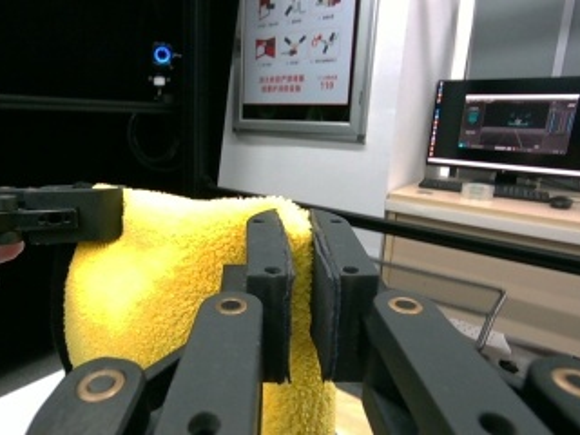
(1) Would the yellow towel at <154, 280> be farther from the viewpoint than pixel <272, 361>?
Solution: yes
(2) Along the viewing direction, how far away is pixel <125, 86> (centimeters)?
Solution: I'd say 141.6cm.
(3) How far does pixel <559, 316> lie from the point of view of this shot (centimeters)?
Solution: That's 129.1cm.
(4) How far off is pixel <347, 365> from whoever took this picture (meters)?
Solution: Maybe 0.083m.
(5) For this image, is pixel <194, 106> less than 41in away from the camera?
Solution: no
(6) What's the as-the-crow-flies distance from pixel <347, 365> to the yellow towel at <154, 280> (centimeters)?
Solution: My estimate is 8.0cm.
